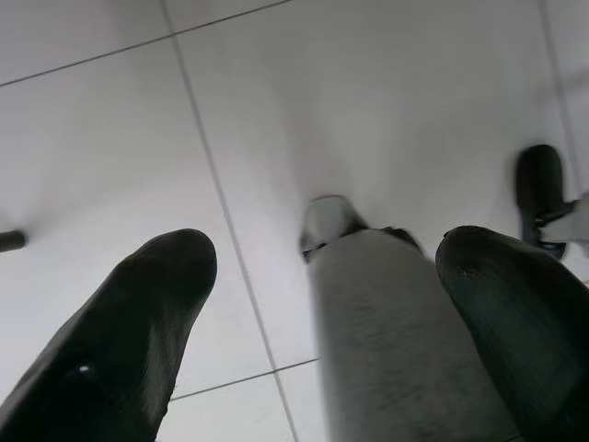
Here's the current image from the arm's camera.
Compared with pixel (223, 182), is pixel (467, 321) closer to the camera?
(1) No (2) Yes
(2) Yes

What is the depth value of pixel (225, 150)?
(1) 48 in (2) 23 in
(2) 23 in

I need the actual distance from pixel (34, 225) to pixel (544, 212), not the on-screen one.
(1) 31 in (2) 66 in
(1) 31 in

